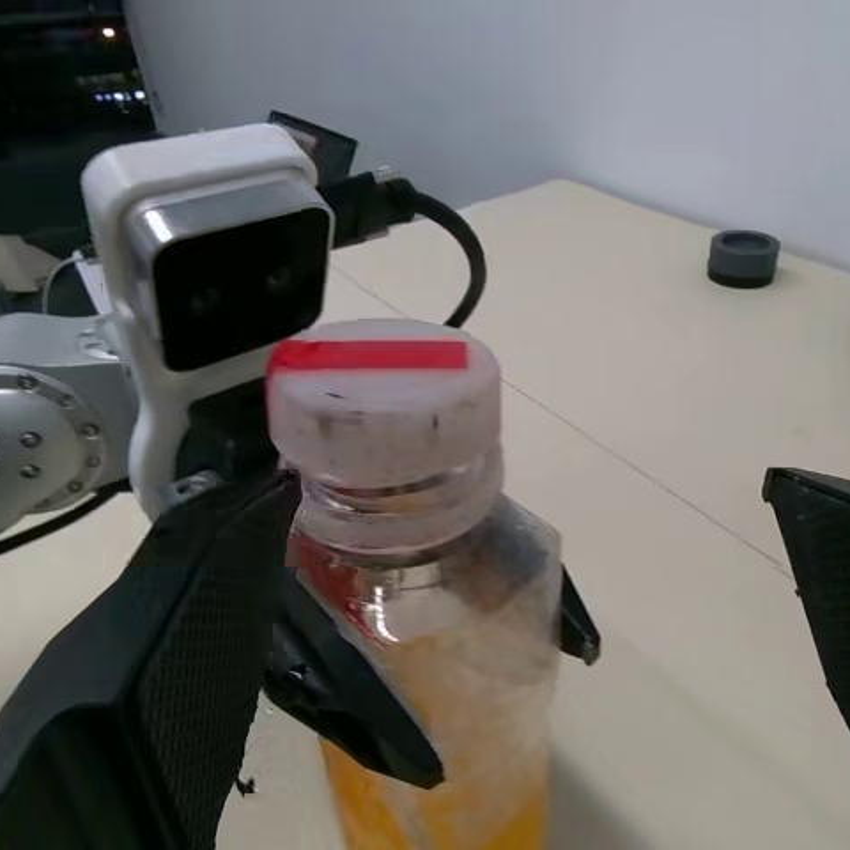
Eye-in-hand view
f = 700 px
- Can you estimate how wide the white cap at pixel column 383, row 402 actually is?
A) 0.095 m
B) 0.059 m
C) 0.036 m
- C
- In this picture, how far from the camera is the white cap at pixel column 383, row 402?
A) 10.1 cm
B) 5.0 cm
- A
